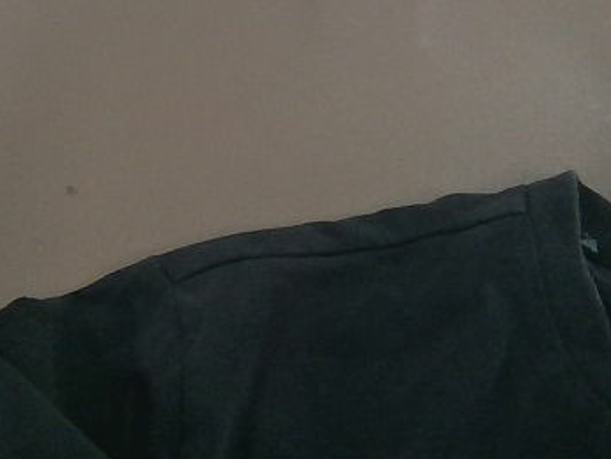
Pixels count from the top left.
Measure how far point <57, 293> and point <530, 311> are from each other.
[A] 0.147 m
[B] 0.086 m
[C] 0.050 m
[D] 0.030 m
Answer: A
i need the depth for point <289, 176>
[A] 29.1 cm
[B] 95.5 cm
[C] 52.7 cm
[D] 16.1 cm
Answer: A
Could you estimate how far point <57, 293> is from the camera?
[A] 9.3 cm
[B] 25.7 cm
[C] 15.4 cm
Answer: B
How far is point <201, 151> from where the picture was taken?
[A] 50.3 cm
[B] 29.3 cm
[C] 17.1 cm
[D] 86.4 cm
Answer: B
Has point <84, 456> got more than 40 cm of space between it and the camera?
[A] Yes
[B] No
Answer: B
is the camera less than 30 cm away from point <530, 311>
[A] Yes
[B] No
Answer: A
